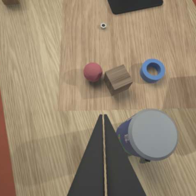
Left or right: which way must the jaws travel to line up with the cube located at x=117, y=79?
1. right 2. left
1.
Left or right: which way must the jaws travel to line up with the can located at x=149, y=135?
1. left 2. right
2.
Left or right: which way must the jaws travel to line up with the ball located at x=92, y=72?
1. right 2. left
2.
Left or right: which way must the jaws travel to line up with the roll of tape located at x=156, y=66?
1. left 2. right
2.
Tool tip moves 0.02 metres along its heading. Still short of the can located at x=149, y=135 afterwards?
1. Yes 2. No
1.
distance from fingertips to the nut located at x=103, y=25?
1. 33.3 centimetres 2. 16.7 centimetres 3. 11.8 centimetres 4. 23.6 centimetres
1.
